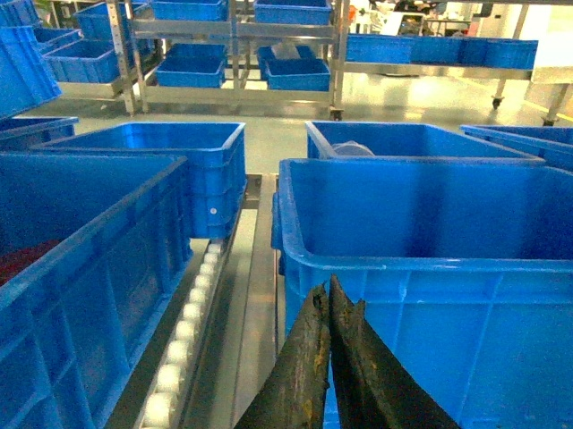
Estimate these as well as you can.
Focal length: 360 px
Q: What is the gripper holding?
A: The gripper doesn't appear to be holding anything.
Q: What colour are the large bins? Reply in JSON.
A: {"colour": "blue"}
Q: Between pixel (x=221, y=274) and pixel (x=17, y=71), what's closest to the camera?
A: Pixel (x=221, y=274).
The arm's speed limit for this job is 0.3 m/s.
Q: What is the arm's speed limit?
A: The arm's speed limit is 0.3 m/s.
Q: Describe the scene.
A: Several large, open-topped containers stand on either side of a narrow lane with a row of pale rollers. Behind them is a metal rack with more bins on its shelves. A dark, pointed gripper reaches in from the bottom of the view.
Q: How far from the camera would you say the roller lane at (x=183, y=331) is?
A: Around 42.8 cm.
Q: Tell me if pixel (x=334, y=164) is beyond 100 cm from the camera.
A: Nope.
